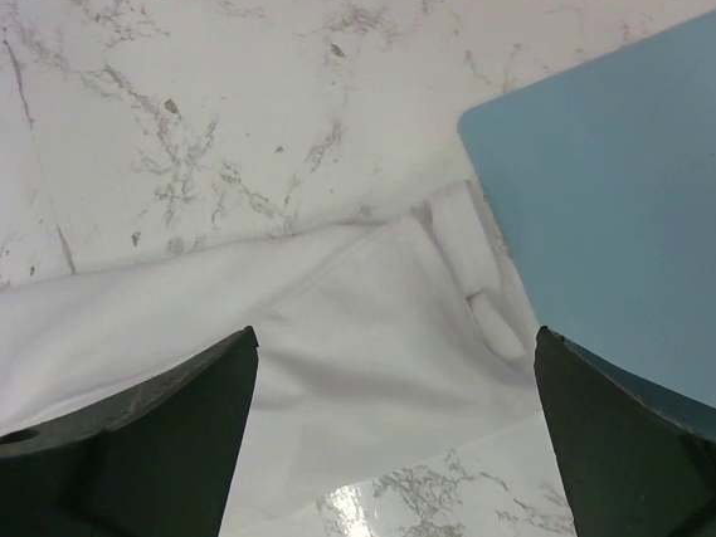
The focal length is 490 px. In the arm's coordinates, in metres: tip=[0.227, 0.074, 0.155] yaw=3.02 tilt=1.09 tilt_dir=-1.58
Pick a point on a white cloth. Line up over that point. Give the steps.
White cloth: at (395, 327)
Spot straight below the gripper: (445, 361)
Error right in the picture ≈ -0.029 m
Error up in the picture ≈ 0.021 m
Picture right, in the arm's axes = (cos(yaw), sin(yaw)) = (cos(3.02), sin(3.02)) = (-0.993, 0.121)
Picture up, in the arm's axes = (-sin(yaw), cos(yaw)) = (-0.121, -0.993)
Move = error right × picture right + error up × picture up = -0.029 × (-0.993, 0.121) + 0.021 × (-0.121, -0.993) = (0.026, -0.024) m
New position = tip + move = (0.227, 0.074) + (0.026, -0.024) = (0.253, 0.050) m
Distance to move = √(0.026² + (-0.024)²) = 0.035 m
Already lined up (within 0.02 m)? 0.035 ≥ 0.02, so no
